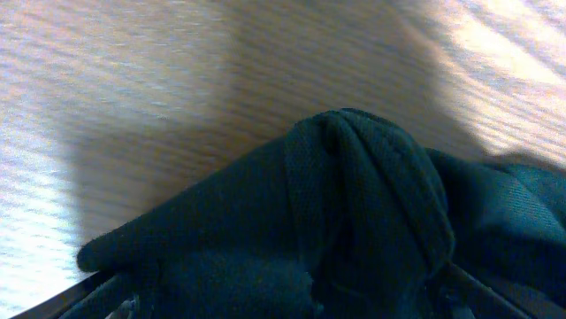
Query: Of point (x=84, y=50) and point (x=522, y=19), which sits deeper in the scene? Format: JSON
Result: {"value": "point (x=522, y=19)"}
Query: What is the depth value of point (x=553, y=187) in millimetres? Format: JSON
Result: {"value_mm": 122}
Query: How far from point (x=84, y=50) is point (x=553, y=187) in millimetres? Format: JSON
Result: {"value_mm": 185}
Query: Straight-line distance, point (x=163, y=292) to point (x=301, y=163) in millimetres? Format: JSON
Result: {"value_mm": 60}
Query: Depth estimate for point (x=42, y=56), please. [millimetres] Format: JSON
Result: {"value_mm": 84}
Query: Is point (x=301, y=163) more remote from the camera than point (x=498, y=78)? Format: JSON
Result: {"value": false}
